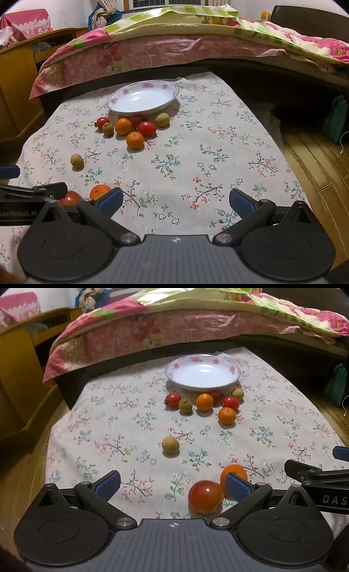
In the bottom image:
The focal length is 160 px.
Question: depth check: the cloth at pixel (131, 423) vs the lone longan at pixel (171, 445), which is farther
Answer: cloth

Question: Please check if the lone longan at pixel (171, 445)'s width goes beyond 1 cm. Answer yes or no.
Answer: yes

